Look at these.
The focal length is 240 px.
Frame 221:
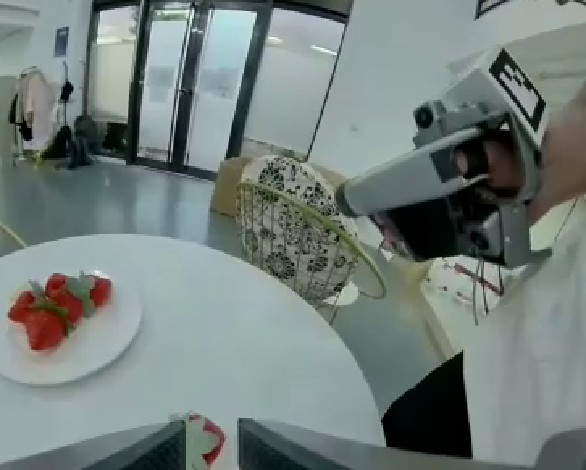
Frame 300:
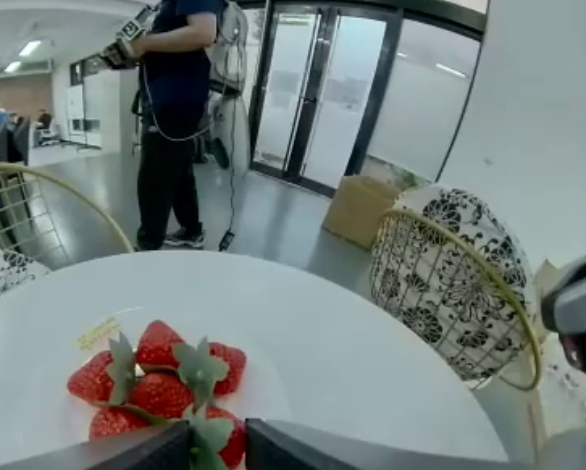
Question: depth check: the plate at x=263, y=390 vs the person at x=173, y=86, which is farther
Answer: the person

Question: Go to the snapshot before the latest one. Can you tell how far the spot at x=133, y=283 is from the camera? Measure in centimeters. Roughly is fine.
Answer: around 23 cm

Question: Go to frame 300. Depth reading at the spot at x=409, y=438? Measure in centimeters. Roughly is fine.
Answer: around 14 cm

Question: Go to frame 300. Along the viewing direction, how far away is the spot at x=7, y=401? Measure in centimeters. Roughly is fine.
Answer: around 5 cm

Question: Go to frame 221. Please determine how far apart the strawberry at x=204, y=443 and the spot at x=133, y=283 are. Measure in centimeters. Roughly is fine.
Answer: around 20 cm

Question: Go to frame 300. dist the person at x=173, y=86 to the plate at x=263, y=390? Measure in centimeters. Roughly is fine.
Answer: around 119 cm

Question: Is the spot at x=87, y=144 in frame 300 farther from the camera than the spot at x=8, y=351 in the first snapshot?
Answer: yep

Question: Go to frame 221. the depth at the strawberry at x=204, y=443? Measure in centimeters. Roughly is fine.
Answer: around 10 cm

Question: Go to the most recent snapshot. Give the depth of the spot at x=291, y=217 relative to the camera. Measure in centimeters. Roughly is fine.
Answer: around 259 cm

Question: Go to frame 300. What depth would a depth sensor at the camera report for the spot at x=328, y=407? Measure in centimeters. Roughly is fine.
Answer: around 14 cm

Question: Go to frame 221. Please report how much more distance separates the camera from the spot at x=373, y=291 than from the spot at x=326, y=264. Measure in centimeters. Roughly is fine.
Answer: around 181 cm

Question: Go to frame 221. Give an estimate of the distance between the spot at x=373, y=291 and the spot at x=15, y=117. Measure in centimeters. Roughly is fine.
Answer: around 519 cm

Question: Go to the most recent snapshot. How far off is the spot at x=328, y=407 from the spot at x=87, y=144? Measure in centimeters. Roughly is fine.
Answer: around 547 cm

